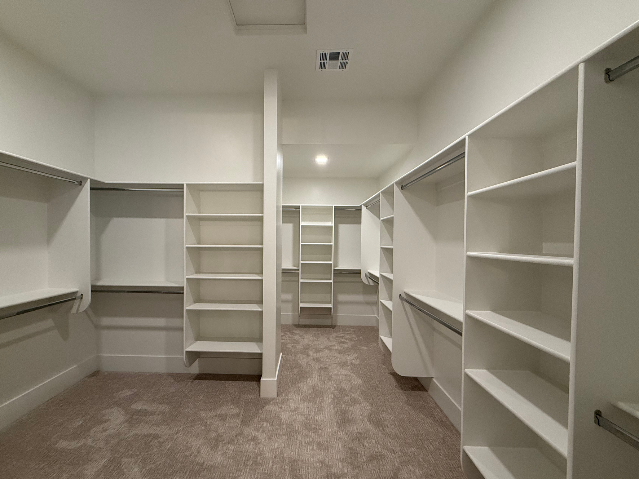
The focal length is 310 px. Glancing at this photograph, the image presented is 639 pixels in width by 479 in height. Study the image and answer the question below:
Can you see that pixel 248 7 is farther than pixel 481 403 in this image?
Yes

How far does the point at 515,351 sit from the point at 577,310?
772 mm

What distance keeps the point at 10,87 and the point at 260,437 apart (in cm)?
331

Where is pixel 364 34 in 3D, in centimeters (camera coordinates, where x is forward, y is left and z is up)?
(235, -33, 152)

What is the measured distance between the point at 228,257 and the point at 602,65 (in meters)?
3.07

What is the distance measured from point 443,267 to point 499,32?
166 centimetres

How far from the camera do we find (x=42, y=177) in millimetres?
2613

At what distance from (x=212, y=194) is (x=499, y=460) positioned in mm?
3097

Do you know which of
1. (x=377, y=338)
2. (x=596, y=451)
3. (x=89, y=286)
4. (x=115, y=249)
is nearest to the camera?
(x=596, y=451)

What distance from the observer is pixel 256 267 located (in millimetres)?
3350

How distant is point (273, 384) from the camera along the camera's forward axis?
2.79 m

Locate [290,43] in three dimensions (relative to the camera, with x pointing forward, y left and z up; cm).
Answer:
(245, 24, 155)

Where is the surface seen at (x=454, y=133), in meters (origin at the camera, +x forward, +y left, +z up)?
(2.59, -1.08, 0.85)

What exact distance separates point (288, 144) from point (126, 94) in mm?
1813

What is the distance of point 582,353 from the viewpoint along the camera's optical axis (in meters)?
0.97

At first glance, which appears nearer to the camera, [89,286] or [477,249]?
[477,249]

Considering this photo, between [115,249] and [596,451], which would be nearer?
[596,451]

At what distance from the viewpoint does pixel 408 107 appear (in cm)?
346

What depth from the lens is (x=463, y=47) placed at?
2493 mm

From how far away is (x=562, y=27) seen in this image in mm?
1555

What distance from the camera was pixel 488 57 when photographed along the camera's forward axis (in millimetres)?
2148

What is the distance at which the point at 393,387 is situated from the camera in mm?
3089

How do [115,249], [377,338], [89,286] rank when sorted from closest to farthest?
[89,286] < [115,249] < [377,338]
